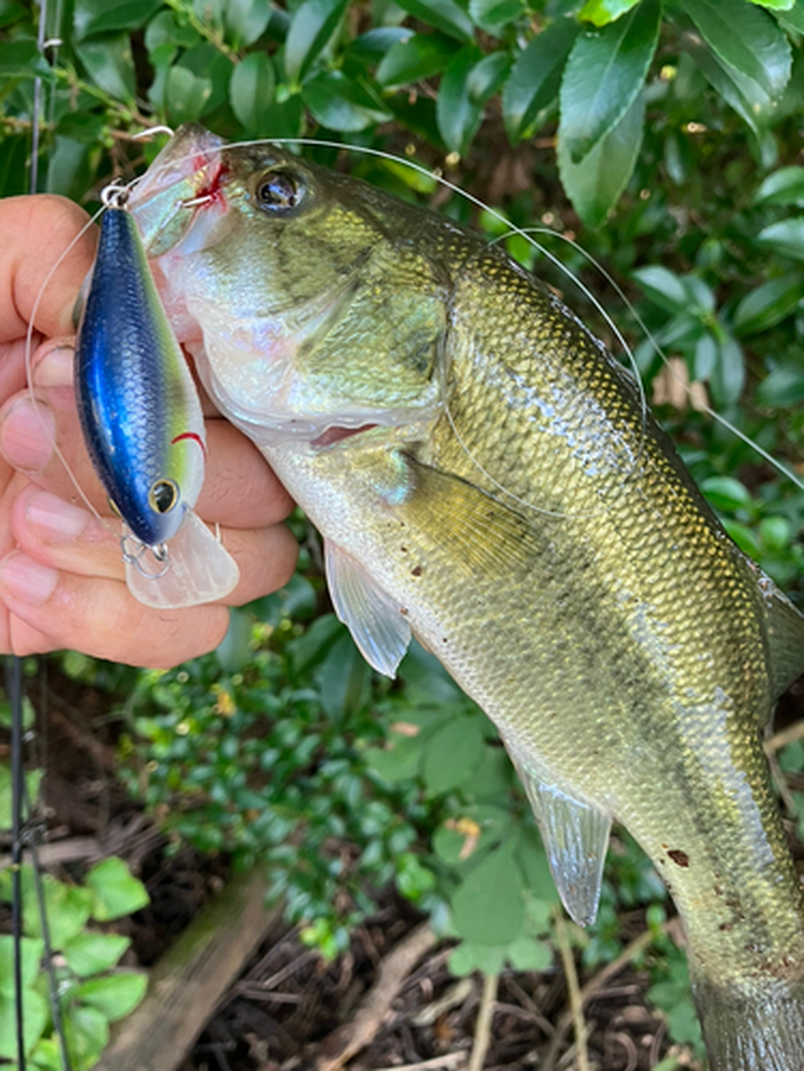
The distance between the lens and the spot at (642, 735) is 231 millimeters.
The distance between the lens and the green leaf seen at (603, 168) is 238 millimeters.
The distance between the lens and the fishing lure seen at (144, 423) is 163 millimeters.
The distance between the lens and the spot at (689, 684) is 228 millimeters.
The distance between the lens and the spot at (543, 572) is 221 millimeters.
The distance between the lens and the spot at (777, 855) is 239 millimeters.
